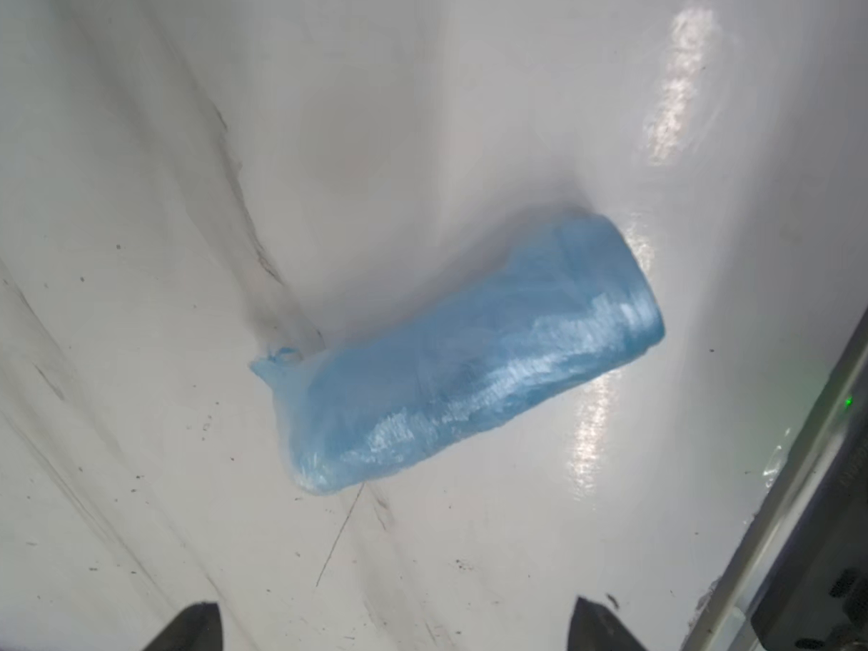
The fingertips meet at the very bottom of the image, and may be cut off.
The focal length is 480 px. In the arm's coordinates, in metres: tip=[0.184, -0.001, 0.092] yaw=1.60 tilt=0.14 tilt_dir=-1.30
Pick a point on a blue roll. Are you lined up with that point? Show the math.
Blue roll: pixel (382, 400)
Spot straight below the gripper: (425, 462)
Error right in the image ≈ -0.012 m
Error up in the image ≈ 0.017 m
Image right, in the arm's axes = (cos(yaw), sin(yaw)) = (cos(1.60), sin(1.60)) = (-0.029, 1.000)
Image up, in the arm's axes = (-sin(yaw), cos(yaw)) = (-1.000, -0.029)
Move = error right × image right + error up × image up = -0.012 × (-0.029, 1.000) + 0.017 × (-1.000, -0.029) = (-0.017, -0.012) m
Target = tip + move = (0.184, -0.001) + (-0.017, -0.012) = (0.167, -0.013) m
Length of the move = √((-0.017)² + (-0.012)²) = 0.021 m
Lined up (within 0.02 m)? 0.021 ≥ 0.02, so no
